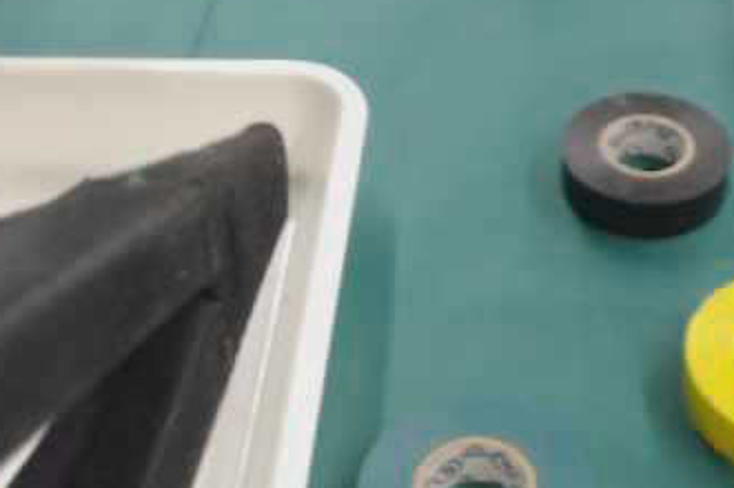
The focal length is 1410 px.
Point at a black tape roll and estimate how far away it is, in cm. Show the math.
Location: (641, 156)
Edges: (564, 165), (728, 165)
Size in the image = 728 - 564 = 164 px
True size ≈ 6.3 cm
Depth = focal length × true size / size in the image = 1410 × 6.3 / 164 = 54.2 cm
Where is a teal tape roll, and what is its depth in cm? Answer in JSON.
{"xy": [504, 444], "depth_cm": 44.7}
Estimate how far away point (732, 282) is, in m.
0.49
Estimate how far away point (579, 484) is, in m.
0.43
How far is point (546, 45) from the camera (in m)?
0.63
